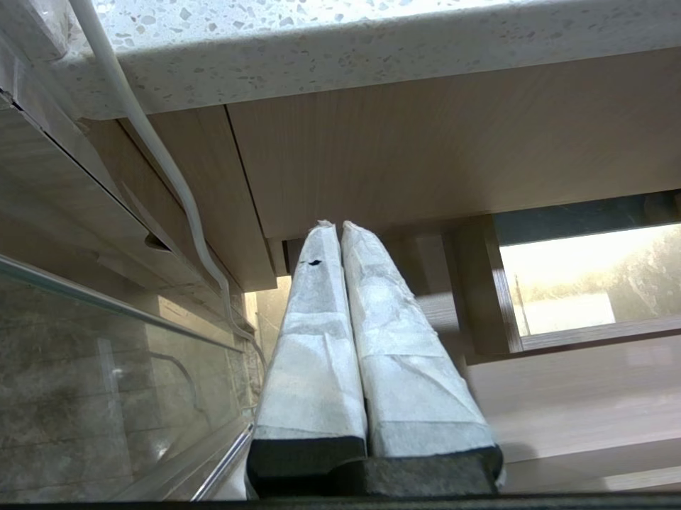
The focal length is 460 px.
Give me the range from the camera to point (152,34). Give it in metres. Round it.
0.17 m.
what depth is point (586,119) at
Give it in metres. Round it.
0.32 m.
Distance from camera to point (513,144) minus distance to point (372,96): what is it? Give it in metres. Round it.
0.10 m.
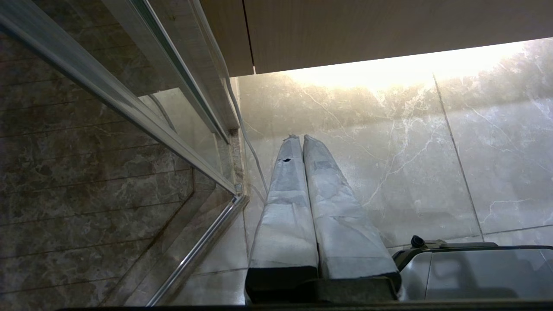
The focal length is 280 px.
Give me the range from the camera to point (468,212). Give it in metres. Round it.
0.69 m.
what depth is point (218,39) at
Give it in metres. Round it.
0.45 m.
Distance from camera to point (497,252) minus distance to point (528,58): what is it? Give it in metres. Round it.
-0.36 m.
